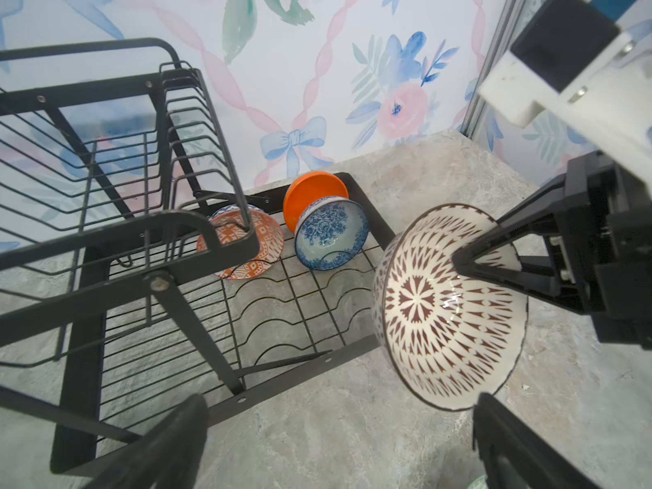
Who's closer to the camera, the spot at (498, 102) or the spot at (247, 20)? Answer: the spot at (498, 102)
How much is the distance from the spot at (455, 465) to the spot at (400, 161) (cm)? Answer: 54.9 cm
How much distance separates the camera from the spot at (400, 161) (cm)? Answer: 64.8 cm
Which has the lower depth value, the spot at (52, 309) or the spot at (455, 465)? Answer: the spot at (52, 309)
Estimate the camera's range to the spot at (583, 426). Give it in cm. Answer: 30.6 cm
I want to know how far the spot at (247, 20) is from the spot at (52, 309). Give it in cm. Answer: 44.0 cm
Along the viewing direction, how far away is the spot at (208, 353) (cm)? Answer: 20.8 cm
